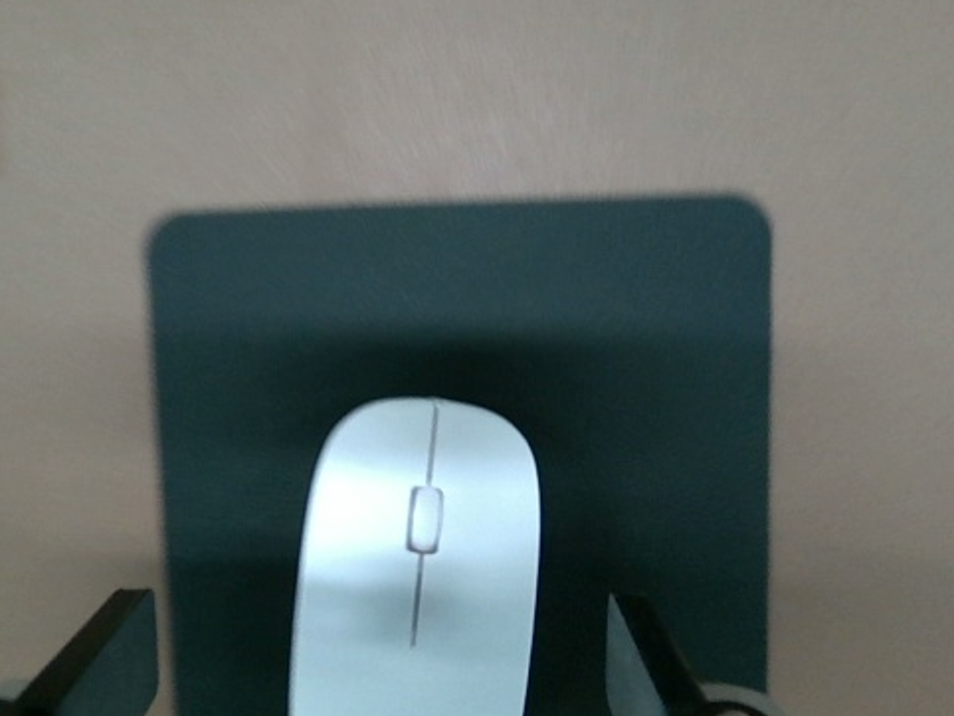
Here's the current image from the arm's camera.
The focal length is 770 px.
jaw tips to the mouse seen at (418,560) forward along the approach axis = 0.7 inches
